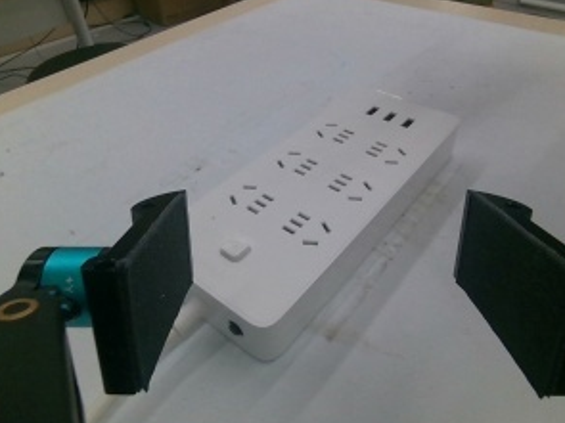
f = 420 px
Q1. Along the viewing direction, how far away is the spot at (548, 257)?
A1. 3.0 inches

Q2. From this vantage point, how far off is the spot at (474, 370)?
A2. 7.4 inches

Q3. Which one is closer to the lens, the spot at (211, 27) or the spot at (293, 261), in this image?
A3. the spot at (293, 261)

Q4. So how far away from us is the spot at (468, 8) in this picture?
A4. 21.8 inches

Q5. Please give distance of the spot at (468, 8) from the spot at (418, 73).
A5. 8.9 inches

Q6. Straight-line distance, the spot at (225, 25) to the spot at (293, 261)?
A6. 16.9 inches

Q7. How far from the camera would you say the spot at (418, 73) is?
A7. 16.3 inches

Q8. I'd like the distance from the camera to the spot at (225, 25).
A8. 21.0 inches

